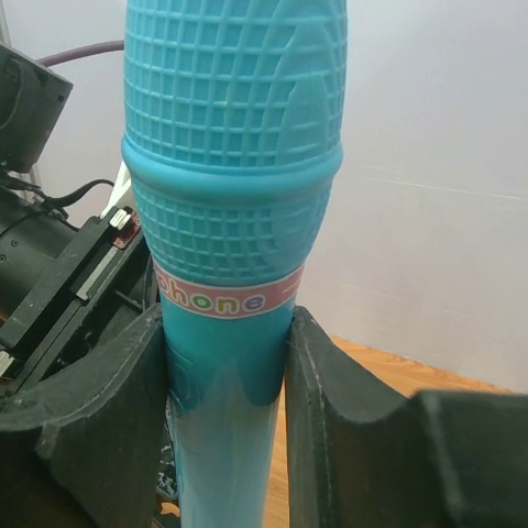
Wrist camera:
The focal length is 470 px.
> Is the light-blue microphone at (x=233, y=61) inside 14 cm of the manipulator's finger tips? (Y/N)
Y
